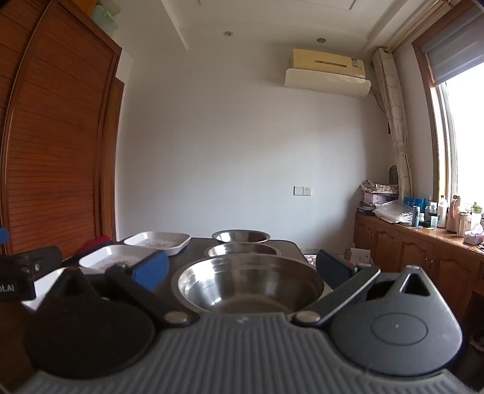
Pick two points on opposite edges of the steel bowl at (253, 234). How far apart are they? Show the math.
True size ≈ 12.7 cm
Edge pixels: (211, 235), (269, 236)
Apparent size = √((269 - 211)² + (236 - 235)²) = 58 px
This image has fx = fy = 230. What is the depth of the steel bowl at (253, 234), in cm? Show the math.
Depth = focal length × true size / apparent size = 230 × 12.7 / 58 = 50.4 cm
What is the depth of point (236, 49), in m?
1.871
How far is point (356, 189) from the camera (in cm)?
190.4
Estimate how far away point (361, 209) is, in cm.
183.5
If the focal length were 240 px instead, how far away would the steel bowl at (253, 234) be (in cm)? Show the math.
Depth = focal length × true size / apparent size = 240 × 12.7 / 58 = 52.6 cm
